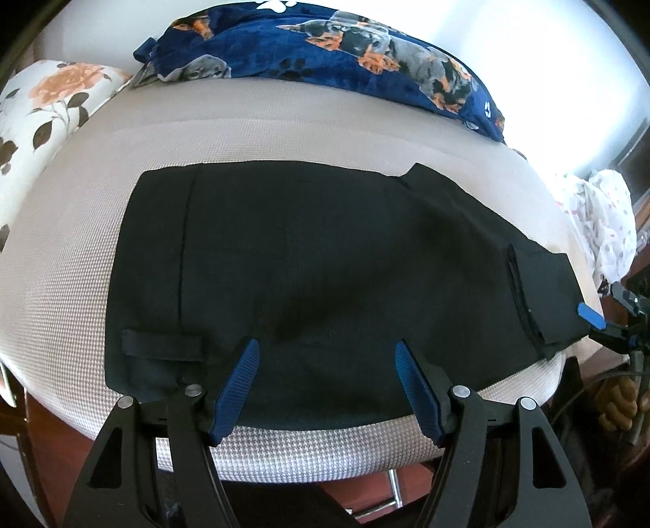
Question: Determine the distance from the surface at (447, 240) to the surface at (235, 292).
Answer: Around 18.7cm.

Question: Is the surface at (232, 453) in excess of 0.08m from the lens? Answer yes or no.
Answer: Yes.

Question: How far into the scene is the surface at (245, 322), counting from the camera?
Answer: Around 13.3cm.

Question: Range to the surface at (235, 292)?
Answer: Around 13.6cm.

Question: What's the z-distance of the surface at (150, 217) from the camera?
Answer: Around 12.3cm.

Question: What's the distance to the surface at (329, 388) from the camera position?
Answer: Around 13.4cm.

